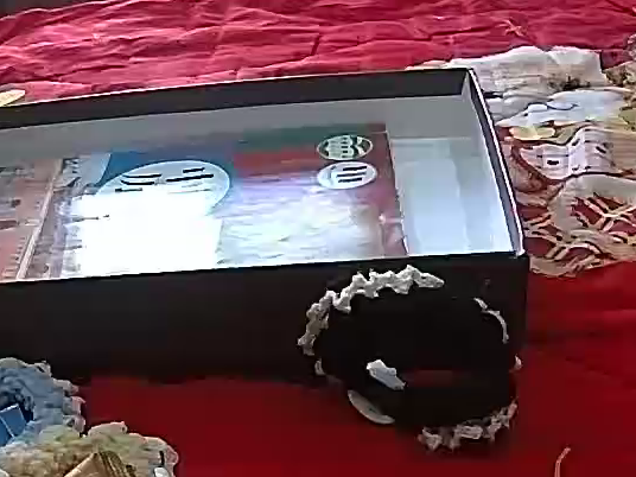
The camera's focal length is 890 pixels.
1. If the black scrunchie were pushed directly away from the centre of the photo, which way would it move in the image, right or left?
Right
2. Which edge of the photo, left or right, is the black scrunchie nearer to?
Right
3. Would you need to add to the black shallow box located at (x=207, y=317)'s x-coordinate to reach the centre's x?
Yes
